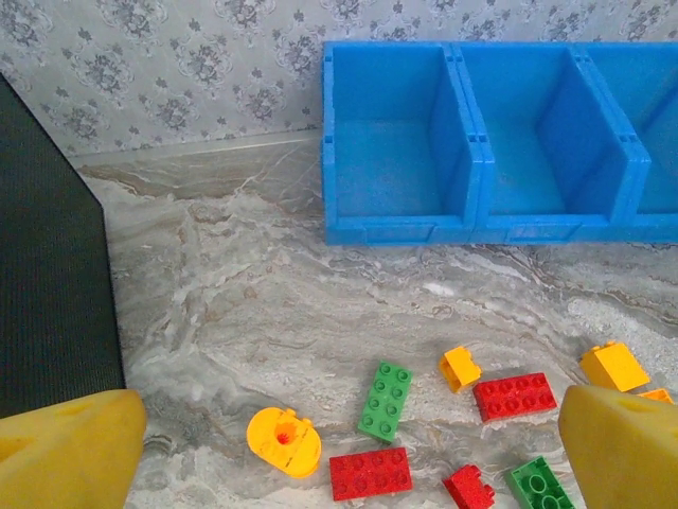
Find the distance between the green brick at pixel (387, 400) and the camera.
14.4 in.

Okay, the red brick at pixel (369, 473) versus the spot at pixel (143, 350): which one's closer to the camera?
The red brick at pixel (369, 473).

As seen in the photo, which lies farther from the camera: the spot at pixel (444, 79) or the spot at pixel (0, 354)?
The spot at pixel (444, 79).

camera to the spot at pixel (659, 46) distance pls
19.8 in.

